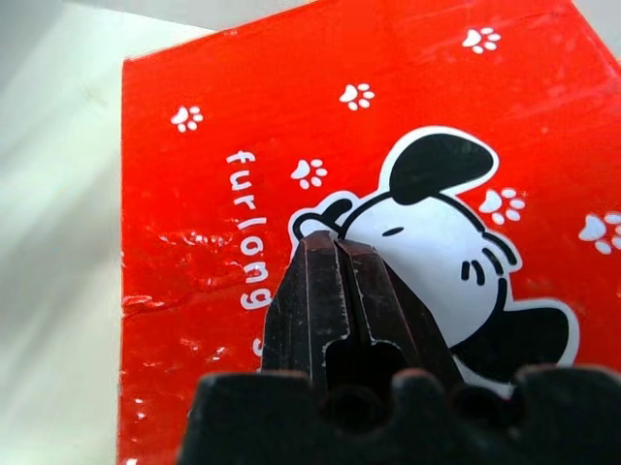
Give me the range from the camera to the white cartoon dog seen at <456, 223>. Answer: 10.7 cm
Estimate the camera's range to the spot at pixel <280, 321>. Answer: 6.8 cm
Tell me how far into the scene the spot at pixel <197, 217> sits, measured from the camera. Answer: 12.3 cm
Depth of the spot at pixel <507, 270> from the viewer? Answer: 10.1 cm
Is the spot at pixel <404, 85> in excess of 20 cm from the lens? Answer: no
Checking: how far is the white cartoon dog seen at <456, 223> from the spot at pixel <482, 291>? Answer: 2.0 cm
